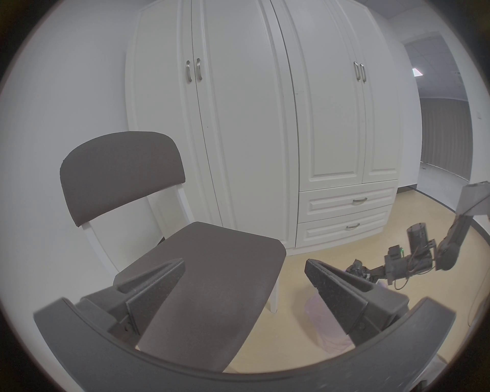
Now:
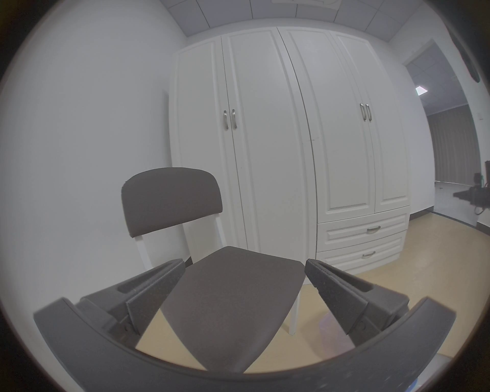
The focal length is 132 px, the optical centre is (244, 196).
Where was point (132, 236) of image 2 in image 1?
[77, 224]
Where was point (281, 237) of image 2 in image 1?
[258, 207]
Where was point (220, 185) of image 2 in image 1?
[184, 149]
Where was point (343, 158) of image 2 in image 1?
[331, 118]
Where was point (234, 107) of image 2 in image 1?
[200, 55]
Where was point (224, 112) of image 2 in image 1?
[187, 63]
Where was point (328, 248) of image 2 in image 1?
[310, 219]
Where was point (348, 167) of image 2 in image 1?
[337, 129]
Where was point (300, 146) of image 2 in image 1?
[280, 100]
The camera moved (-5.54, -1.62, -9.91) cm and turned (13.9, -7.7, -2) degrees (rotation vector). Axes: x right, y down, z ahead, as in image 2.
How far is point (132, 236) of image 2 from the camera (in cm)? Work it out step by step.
Match in image 1: (77, 224)
Lens distortion: too large to triangulate
Depth by eye ≈ 31.3 cm
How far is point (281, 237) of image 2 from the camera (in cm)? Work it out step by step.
Match in image 1: (258, 207)
Lens distortion: small
With the camera's turn undone = (258, 207) rotated by (-13.9, 7.7, 2) degrees = (277, 242)
Parallax in y = 242 - 237 = 5 px, too small to triangulate
Depth by eye ≈ 70.0 cm
